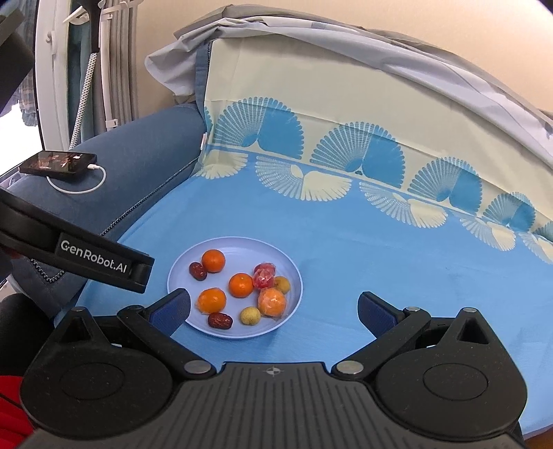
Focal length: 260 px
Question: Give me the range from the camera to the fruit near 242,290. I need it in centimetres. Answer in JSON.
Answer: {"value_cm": 36.4}

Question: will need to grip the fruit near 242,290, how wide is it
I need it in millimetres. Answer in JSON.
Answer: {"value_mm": 37}

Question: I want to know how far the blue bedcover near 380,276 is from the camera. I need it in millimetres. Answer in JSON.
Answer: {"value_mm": 439}

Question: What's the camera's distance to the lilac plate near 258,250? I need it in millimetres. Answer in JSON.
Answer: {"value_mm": 445}

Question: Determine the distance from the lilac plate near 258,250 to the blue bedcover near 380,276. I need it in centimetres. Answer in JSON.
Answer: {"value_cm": 22.7}

